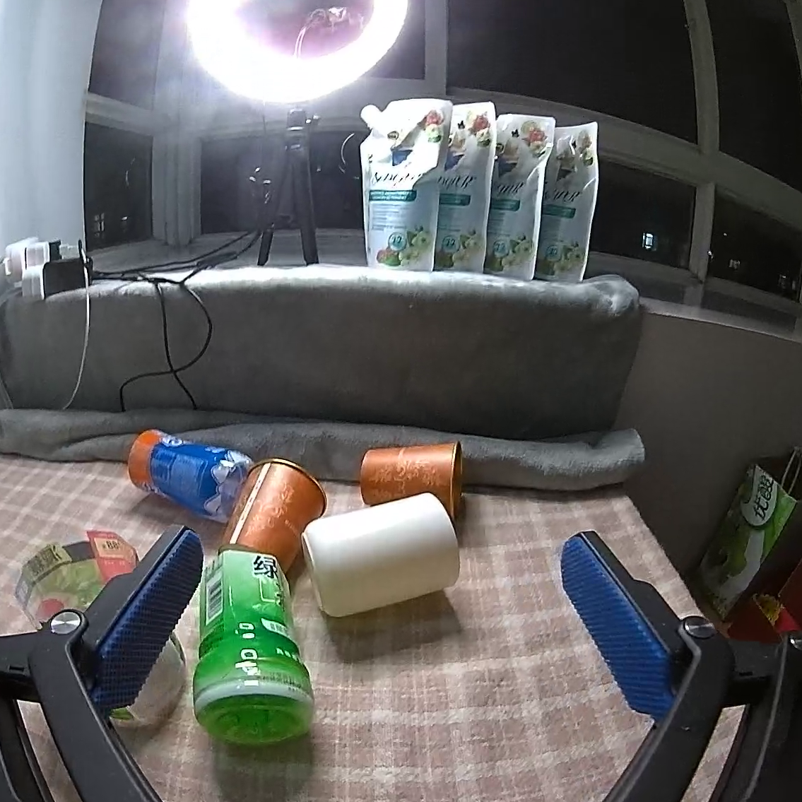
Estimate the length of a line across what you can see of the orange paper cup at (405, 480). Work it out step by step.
True size: about 8.8 cm
Endpoints: (360, 480), (461, 480)
Apparent size = 461 - 360 = 101 px
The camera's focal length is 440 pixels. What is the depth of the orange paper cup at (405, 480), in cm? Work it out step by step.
Depth = focal length * true size / apparent size = 440 * 8.8 / 101 = 38.3 cm
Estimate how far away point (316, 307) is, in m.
0.416
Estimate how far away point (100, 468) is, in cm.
42.9
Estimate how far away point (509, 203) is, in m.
0.478
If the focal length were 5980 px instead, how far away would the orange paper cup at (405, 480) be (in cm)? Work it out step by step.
Depth = focal length * true size / apparent size = 5980 * 8.8 / 101 = 521.0 cm
